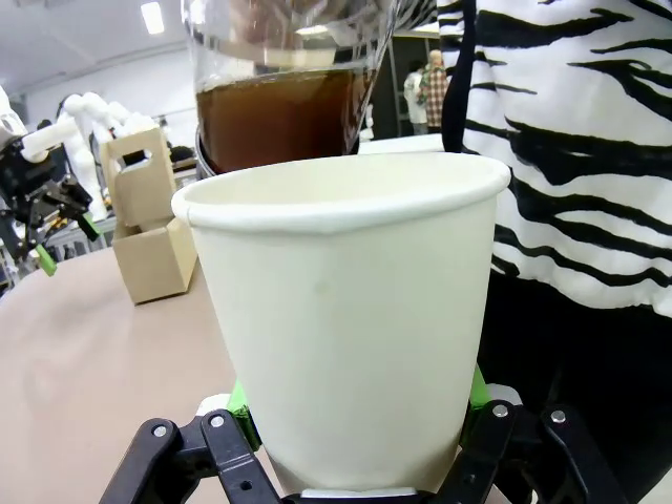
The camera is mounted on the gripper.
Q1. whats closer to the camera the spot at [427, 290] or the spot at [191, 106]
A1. spot at [427, 290]

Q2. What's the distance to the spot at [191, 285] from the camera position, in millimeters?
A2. 516

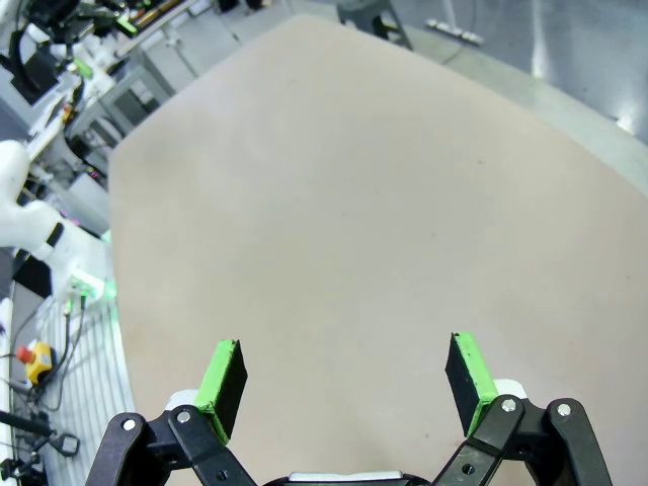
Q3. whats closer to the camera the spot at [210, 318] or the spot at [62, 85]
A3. spot at [210, 318]

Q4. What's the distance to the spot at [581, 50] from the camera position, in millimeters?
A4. 1499

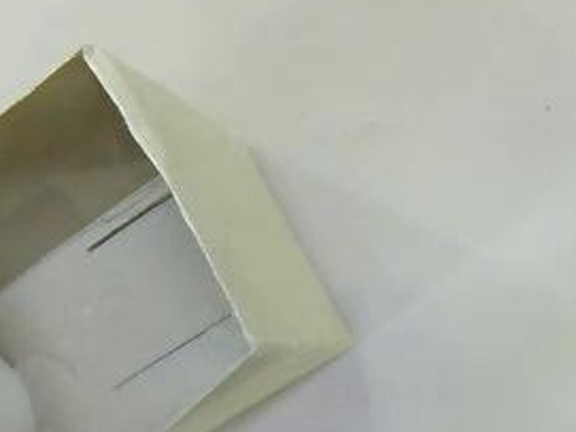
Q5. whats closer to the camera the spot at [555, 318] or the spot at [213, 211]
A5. spot at [213, 211]

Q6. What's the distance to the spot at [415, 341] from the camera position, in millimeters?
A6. 232

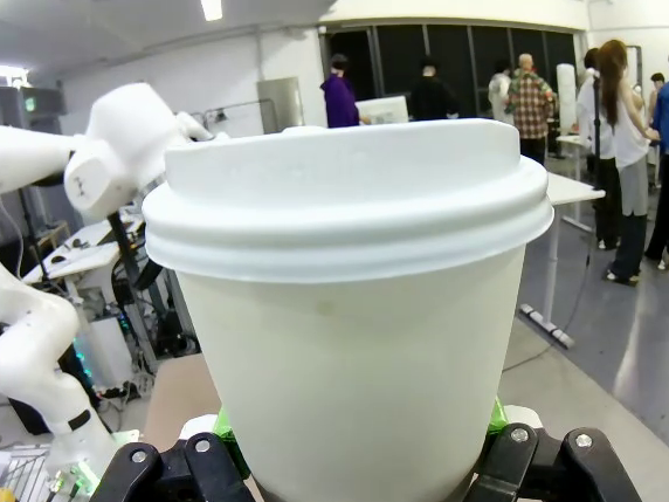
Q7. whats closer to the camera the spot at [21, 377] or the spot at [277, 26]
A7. spot at [21, 377]

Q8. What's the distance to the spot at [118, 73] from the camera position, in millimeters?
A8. 5358

